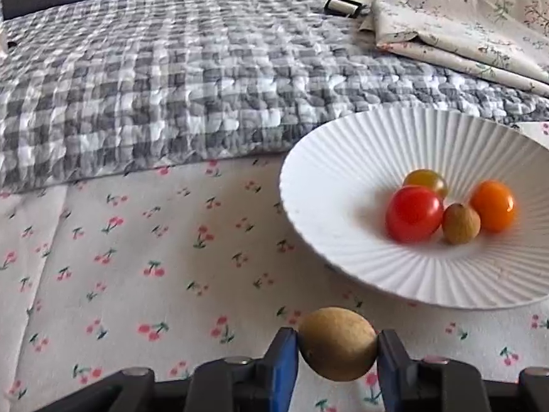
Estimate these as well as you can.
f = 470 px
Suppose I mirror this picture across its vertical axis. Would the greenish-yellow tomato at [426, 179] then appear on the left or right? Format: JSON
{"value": "left"}
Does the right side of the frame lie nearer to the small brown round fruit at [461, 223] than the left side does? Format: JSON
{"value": "yes"}
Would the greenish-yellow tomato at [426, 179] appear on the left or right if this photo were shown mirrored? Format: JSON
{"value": "left"}
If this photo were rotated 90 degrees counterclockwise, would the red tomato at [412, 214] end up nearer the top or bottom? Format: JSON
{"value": "top"}
